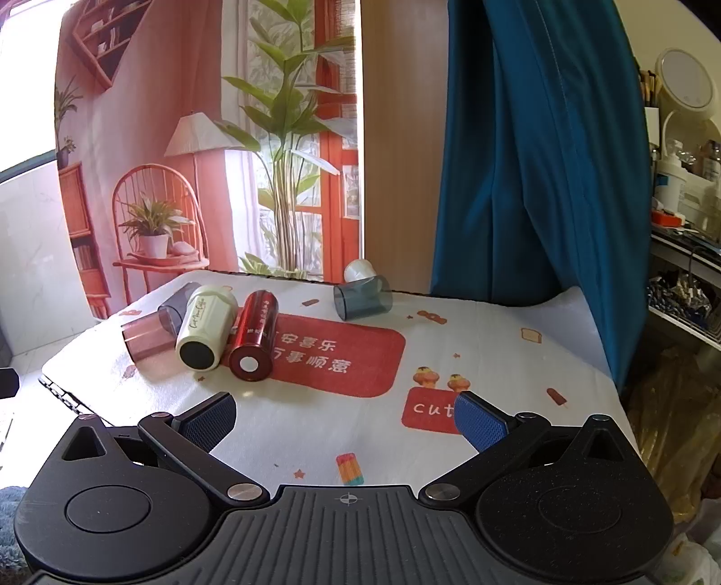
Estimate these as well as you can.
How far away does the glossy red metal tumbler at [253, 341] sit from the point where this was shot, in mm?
442 mm.
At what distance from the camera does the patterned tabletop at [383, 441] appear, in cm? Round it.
36 cm.
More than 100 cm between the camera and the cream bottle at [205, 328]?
No.
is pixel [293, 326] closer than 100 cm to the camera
Yes.
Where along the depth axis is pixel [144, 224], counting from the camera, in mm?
968 mm.
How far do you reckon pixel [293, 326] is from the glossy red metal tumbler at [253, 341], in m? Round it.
0.15 m.
